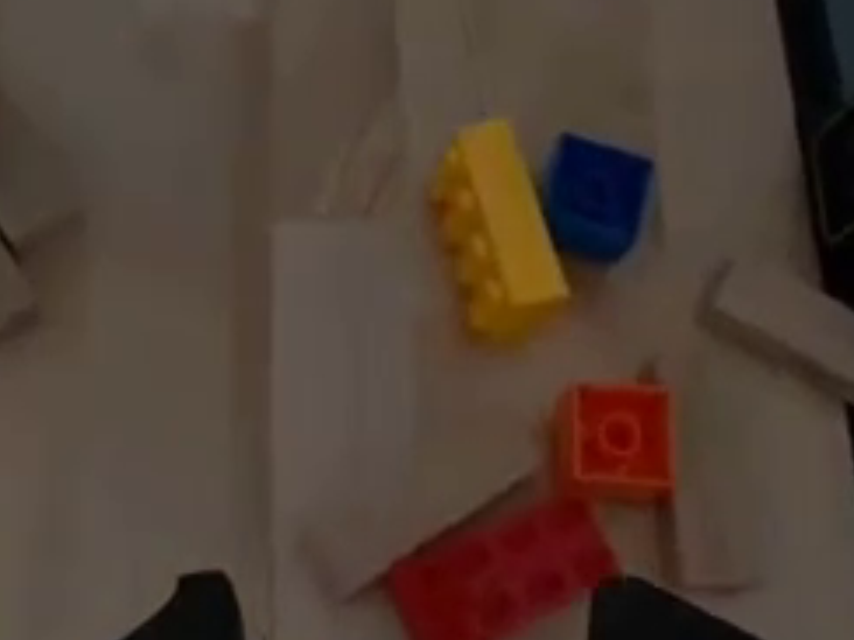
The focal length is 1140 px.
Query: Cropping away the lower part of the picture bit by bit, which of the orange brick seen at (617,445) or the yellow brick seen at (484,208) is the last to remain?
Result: The yellow brick.
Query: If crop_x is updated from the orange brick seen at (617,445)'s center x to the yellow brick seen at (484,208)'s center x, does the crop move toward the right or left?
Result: Left.
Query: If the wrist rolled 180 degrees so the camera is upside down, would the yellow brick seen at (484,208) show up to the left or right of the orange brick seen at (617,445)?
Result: Right.
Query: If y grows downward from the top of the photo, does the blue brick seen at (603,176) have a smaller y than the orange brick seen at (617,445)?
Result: Yes.
